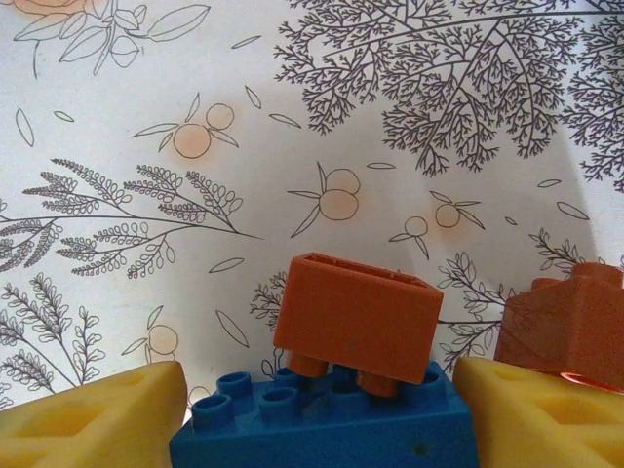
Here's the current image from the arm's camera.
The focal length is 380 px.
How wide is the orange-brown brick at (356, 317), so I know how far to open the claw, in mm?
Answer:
Somewhere near 30 mm.
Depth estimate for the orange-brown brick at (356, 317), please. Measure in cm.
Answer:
It's about 8 cm away.
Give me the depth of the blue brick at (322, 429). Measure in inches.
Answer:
Its depth is about 3 in.
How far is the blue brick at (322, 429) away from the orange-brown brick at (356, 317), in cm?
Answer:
~2 cm
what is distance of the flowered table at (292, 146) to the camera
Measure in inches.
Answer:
Around 4 in.
